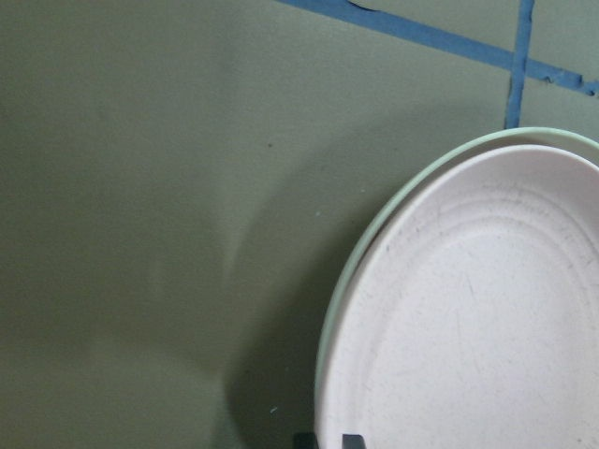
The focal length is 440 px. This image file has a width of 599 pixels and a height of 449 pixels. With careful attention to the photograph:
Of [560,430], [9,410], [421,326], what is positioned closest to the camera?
[9,410]

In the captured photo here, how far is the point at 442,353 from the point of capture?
0.196 metres

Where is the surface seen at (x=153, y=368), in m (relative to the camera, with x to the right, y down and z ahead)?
(-0.059, 0.057, 0.176)

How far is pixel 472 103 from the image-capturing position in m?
0.222

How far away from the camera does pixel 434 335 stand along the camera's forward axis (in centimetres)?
19.5

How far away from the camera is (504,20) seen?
23.0cm

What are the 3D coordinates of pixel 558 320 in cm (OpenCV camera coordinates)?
(13.3, 4.8, 22.4)

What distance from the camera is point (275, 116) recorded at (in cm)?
18.9

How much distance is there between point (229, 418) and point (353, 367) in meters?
0.058

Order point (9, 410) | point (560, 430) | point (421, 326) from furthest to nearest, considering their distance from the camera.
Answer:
point (560, 430) > point (421, 326) > point (9, 410)

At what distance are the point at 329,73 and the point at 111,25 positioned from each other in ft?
0.298

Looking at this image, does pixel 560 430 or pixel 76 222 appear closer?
pixel 76 222

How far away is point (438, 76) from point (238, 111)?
10.3cm

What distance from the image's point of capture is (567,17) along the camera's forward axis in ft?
0.799

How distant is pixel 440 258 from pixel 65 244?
0.510 feet

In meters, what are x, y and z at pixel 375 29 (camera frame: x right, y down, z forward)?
(0.036, -0.093, 0.204)

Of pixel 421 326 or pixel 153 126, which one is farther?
pixel 421 326

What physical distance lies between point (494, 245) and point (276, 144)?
4.52 inches

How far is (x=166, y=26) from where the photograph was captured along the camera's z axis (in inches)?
6.78

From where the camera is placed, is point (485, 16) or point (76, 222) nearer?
point (76, 222)

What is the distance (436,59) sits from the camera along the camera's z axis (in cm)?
21.6

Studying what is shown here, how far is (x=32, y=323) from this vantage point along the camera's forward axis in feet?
0.525

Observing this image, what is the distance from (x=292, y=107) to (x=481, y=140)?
9.1 cm
